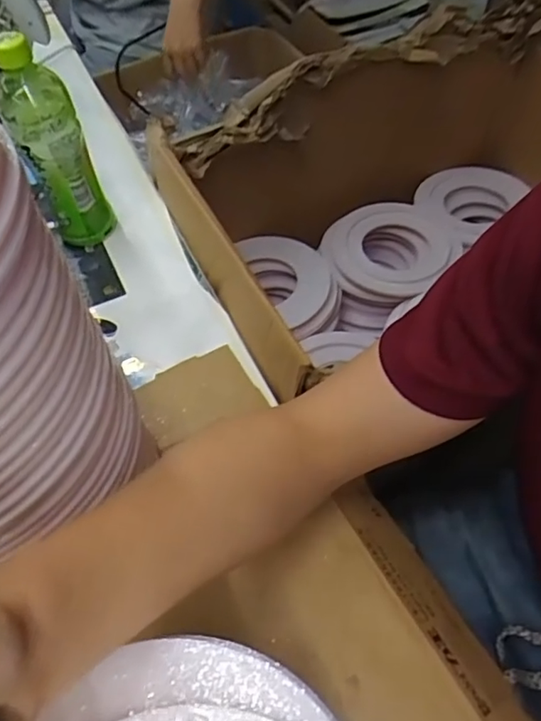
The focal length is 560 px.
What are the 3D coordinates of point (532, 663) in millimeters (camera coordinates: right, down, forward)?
(217, 251, 458)

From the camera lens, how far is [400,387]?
0.339 metres

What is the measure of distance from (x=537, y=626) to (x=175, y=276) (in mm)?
475

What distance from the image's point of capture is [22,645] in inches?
7.33

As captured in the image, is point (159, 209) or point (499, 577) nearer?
point (499, 577)

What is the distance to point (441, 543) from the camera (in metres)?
0.548

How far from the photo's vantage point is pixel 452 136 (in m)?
0.903

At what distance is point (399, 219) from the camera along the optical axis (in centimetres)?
89.5

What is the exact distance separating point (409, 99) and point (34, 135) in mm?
549

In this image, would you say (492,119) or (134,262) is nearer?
(134,262)

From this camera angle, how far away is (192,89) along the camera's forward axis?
1094 mm

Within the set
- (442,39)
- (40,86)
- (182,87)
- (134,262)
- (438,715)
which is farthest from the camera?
(182,87)

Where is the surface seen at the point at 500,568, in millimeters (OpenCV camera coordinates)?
(210, 190, 507)

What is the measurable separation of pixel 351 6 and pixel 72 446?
2.115 meters

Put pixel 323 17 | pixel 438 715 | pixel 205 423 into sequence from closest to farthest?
1. pixel 438 715
2. pixel 205 423
3. pixel 323 17

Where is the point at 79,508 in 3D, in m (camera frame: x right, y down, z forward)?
(-0.113, 0.088, 0.332)

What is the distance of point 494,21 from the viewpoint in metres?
0.788

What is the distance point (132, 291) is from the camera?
59.6cm

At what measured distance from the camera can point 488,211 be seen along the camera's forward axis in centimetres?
93.6

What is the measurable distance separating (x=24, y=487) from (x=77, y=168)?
389 millimetres

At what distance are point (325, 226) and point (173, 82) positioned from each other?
444mm

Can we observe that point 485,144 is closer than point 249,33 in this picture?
Yes

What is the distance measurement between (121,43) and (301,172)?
604mm
